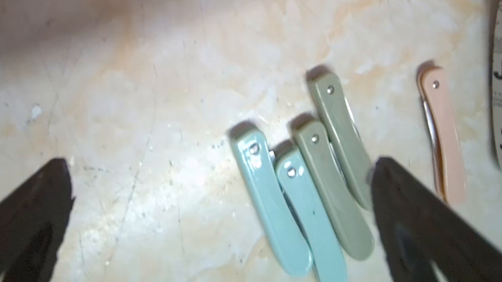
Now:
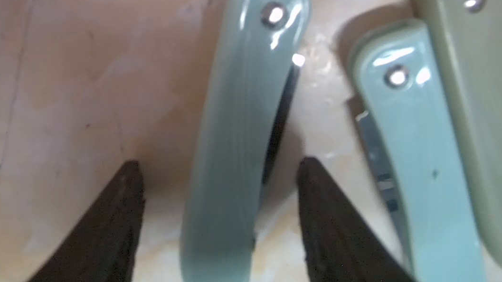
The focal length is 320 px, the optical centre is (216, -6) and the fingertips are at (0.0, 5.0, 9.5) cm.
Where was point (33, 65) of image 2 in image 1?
[142, 181]
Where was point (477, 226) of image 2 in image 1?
[336, 236]
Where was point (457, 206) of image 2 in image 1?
[326, 227]
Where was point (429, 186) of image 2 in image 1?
[312, 218]
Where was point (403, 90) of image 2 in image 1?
[295, 178]
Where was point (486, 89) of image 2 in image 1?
[326, 174]
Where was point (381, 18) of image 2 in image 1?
[284, 145]
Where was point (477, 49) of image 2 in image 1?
[318, 157]
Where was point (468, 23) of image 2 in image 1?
[313, 147]
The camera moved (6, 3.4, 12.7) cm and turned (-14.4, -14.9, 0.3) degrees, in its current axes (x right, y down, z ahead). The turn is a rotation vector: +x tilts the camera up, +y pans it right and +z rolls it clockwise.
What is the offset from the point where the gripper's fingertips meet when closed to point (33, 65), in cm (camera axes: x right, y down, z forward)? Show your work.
In image 1: (142, 181)
Lens distortion: small
Corrected for the turn = (142, 181) rotated by (14.4, 14.9, -0.3) degrees = (231, 82)
Parallax in x = 231 − 33 = 198 px
Pixels from centre = 231 − 216 = 15 px
Depth = (focal length × move right − pixels from centre × move ahead) / parallax = (320 × 6 − 15 × 12.7) / 198 = (1920 − 190.5) / 198 = 1729.5 / 198 = 8.7 cm
Right of the camera = (x − centre x) × depth / focal length = (33 − 216) × 8.7 / 320 = -5.0 cm
Down from the camera = (y − centre y) × depth / focal length = (65 − (-6)) × 8.7 / 320 = 1.9 cm
From the fingertips = (right, down, depth) − fingertips = (-5.0, 1.9, 8.7) − (0.0, 5.0, 9.5) = (-5.0, -3.1, -0.8) cm
Is that point where the fingertips would close? no
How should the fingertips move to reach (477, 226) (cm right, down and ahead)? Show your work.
In image 1: (336, 236)
Lens distortion: small, but non-square pixels can throw off triangulation
Depth ≈ 9.4 cm
Right of the camera ≈ 7.7 cm
Down from the camera ≈ 6.4 cm
From the fingertips = (right, down, depth) − fingertips = (7.7, 6.4, 9.4) − (0.0, 5.0, 9.5) = (7.7, 1.4, -0.1) cm
Is that point where the fingertips would close? no
